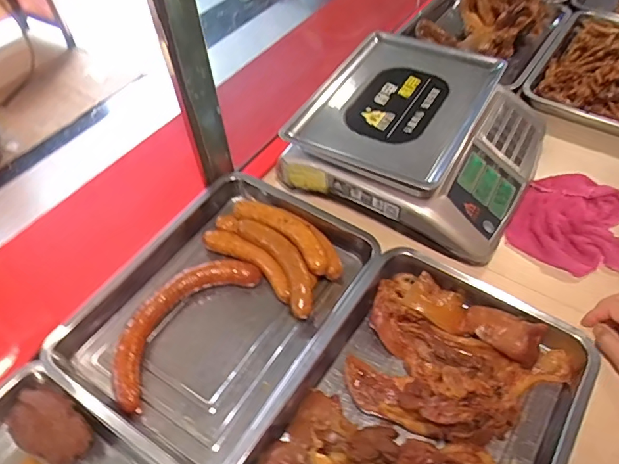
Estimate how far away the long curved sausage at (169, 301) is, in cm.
62.3
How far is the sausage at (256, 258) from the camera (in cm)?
67.3
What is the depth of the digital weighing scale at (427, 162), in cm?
77.3
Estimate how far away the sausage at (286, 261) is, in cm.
66.2
